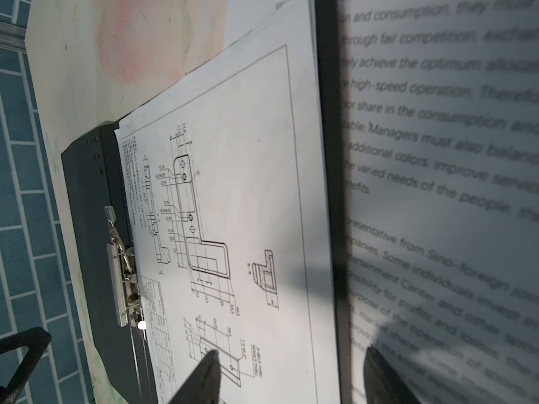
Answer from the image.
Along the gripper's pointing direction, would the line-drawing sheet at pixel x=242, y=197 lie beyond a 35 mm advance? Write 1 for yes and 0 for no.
1
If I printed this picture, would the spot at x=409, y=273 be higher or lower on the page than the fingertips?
higher
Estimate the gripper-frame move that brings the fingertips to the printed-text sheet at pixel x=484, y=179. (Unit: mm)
right: 56; up: 66; forward: 4
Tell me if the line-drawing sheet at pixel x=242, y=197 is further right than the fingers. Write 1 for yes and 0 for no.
0
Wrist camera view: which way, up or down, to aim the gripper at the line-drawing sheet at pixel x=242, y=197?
up
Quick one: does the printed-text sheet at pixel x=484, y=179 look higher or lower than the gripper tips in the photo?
higher
